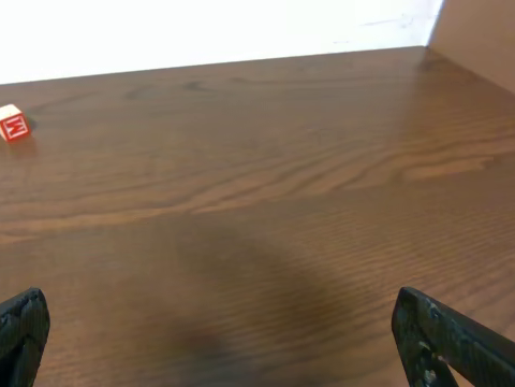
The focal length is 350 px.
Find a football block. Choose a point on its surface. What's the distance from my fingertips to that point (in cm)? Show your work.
Where the fingertips would meet: pixel (213, 320), depth ≈ 9.5 cm
Football block: pixel (9, 118), depth ≈ 40.5 cm
Ahead = object depth − fingertip depth = 40.5 − 9.5 = 31.0 cm
Right of the fingertips ≈ -24.1 cm
Down from the fingertips ≈ -12.1 cm
Total distance = √(ahead² + right² + down²) = √(31.0² + (-24.1)² + (-12.1)²) = 41.1 cm
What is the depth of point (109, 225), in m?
0.315
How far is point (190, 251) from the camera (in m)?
0.293
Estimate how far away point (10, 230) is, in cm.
31.0
